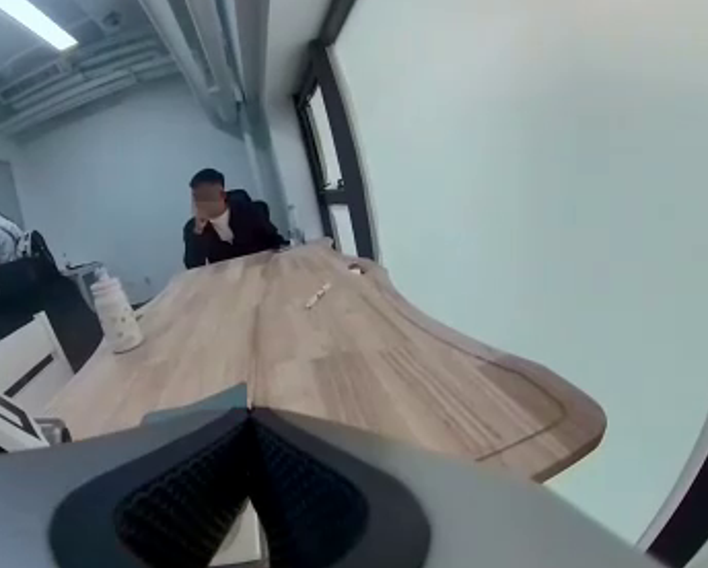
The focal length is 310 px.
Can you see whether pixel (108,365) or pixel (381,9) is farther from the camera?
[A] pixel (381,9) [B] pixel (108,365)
A
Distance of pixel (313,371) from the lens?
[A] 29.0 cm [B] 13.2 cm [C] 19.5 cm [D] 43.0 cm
D
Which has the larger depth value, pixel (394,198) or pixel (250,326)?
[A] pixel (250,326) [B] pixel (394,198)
B
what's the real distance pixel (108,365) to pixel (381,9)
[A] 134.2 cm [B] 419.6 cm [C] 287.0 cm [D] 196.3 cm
A
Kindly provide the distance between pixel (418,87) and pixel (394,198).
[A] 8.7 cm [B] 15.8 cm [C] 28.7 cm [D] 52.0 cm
D
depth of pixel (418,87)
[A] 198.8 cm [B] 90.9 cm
B
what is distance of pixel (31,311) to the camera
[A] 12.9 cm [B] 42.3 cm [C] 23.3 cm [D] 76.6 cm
D
